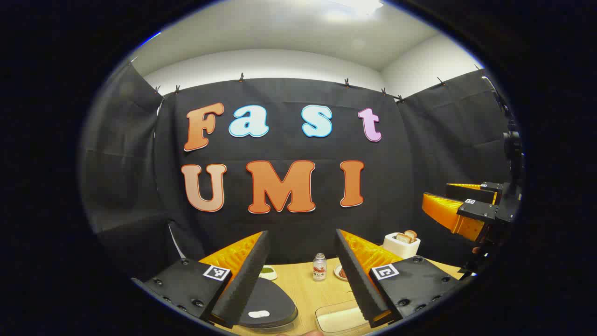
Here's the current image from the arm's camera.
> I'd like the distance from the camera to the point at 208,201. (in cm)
I'd estimate 73.1 cm.
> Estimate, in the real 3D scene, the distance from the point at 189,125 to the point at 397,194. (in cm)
About 143.1 cm, straight-line.
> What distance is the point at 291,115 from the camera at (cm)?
About 78.2 cm.
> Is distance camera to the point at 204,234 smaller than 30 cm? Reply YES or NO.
NO
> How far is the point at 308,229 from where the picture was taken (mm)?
I'd estimate 772 mm.
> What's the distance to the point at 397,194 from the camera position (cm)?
The depth is 80.6 cm.
